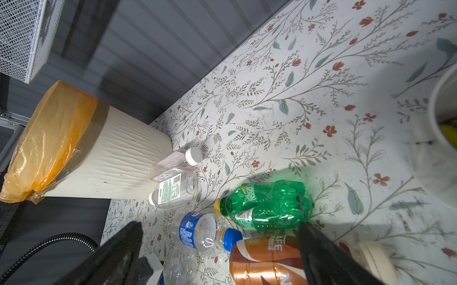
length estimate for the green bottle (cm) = 15.7
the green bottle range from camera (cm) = 21.8
